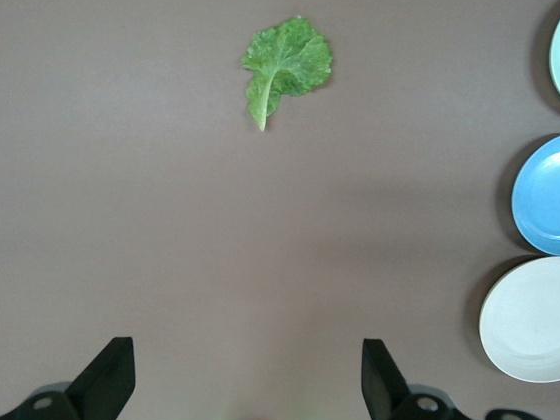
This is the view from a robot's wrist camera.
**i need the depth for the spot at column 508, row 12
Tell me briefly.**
From the lens, the spot at column 508, row 12 is about 58.0 cm away.

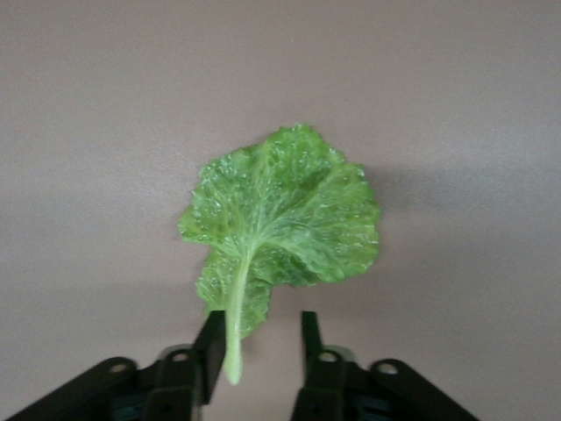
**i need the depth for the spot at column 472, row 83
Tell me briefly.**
From the lens, the spot at column 472, row 83 is about 23.7 cm away.

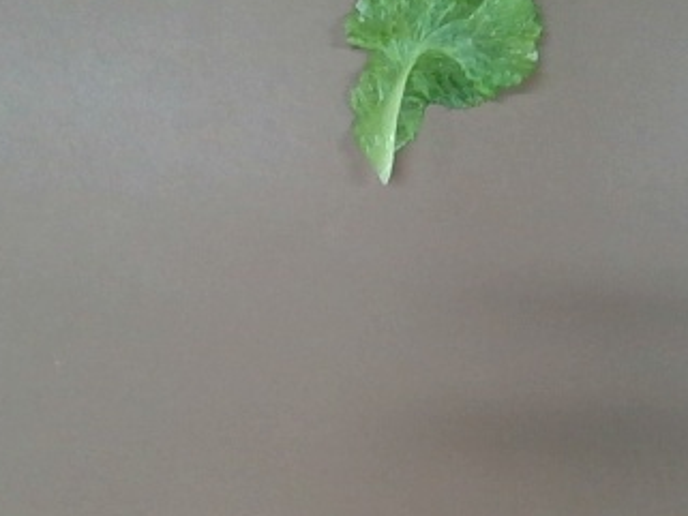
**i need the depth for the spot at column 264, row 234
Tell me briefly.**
From the lens, the spot at column 264, row 234 is about 62.3 cm away.

